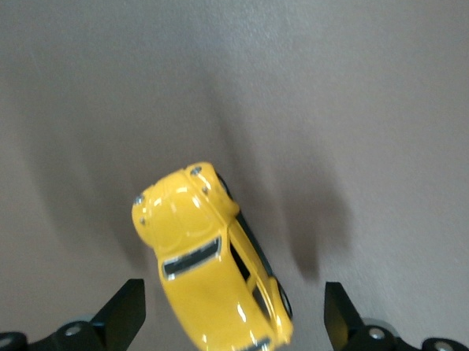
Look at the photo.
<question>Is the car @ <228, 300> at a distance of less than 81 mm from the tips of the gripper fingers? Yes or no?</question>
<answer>yes</answer>
